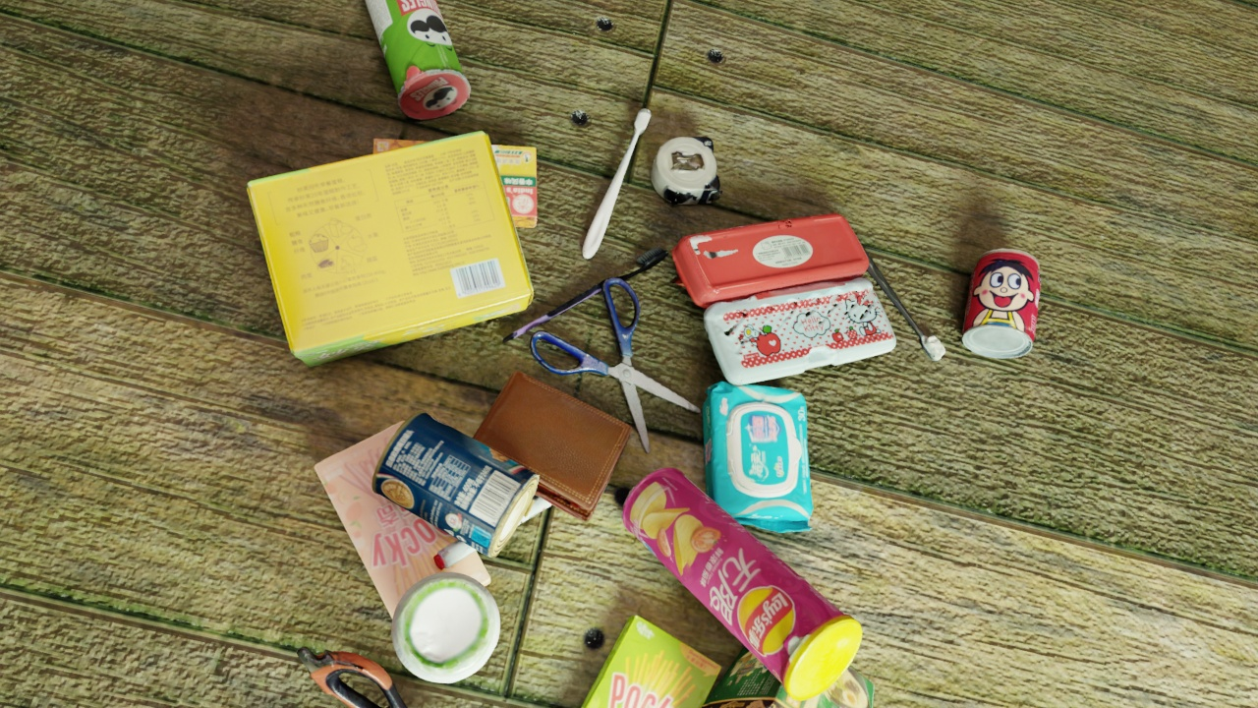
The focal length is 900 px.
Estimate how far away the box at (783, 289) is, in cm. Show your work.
Edges: (693, 302), (871, 261)
Physical size parallel to the image plane ~ 17.4 cm
Apparent size = sqrt((871 - 693)**2 + (302 - 261)**2) = 183 px
Distance = focal length * physical size / apparent size = 900 * 17.4 / 183 = 85.6 cm
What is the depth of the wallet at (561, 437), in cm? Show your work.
Edges: (485, 415), (609, 480)
Physical size parallel to the image plane ~ 12.2 cm
Apparent size = sqrt((609 - 485)**2 + (480 - 415)**2) = 140 px
Distance = focal length * physical size / apparent size = 900 * 12.2 / 140 = 78.4 cm
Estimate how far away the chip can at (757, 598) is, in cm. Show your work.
Edges: (646, 476), (841, 675)
Physical size parallel to the image plane ~ 22.0 cm
Apparent size = sqrt((841 - 646)**2 + (675 - 476)**2) = 279 px
Distance = focal length * physical size / apparent size = 900 * 22.0 / 279 = 71.0 cm
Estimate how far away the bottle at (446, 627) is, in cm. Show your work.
Edges: (445, 571), (445, 684)
Physical size parallel to the image plane ~ 8.1 cm
Apparent size = 684 - 571 = 113 px
Distance = focal length * physical size / apparent size = 900 * 8.1 / 113 = 64.5 cm
